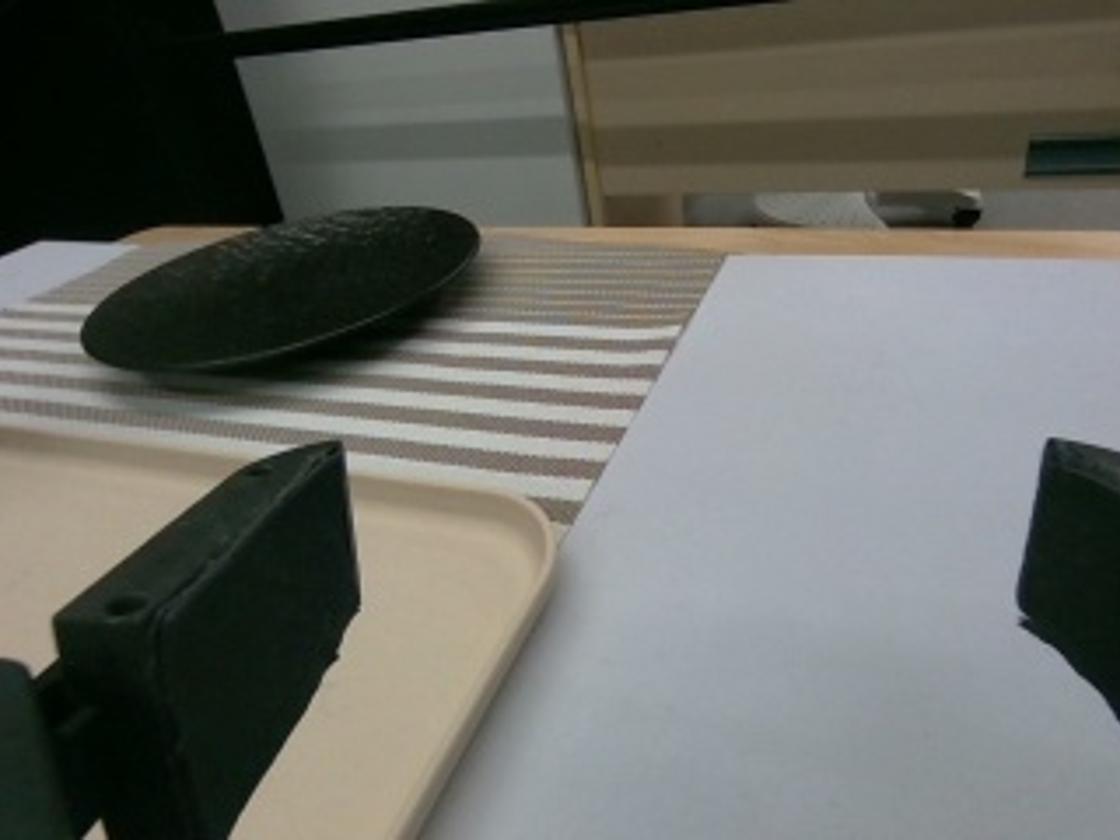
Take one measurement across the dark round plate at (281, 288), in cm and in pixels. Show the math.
Physical size ≈ 20.2 cm
Edges: (84, 349), (477, 232)
Apparent size = √((477 − 84)² + (349 − 232)²) = 410 px
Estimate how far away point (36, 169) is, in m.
1.112
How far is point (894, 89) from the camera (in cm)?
127.0
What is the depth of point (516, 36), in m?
1.387
